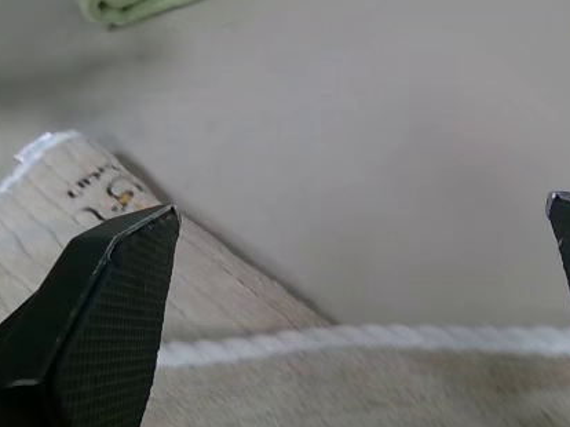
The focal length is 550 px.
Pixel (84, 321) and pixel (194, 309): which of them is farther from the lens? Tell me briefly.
Pixel (194, 309) is farther.
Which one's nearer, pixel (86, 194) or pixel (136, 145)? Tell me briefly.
Pixel (86, 194) is closest.
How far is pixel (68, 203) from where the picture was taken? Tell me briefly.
Pixel (68, 203) sits about 11.1 in away.
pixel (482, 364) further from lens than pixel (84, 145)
No.
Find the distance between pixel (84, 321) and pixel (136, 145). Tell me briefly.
I'd say 11.1 in.
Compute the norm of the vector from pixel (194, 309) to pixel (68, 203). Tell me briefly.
My estimate is 4.3 in.
